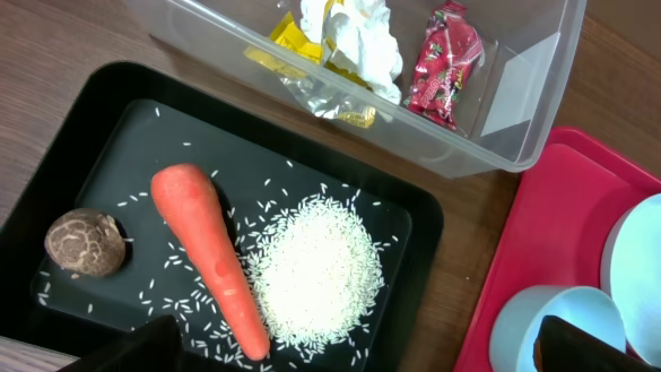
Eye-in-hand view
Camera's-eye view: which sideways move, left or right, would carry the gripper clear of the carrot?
Right
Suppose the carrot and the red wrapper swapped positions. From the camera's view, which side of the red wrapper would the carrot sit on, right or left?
Right
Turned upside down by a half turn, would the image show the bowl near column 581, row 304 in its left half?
Yes
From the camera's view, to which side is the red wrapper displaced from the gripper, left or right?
Right
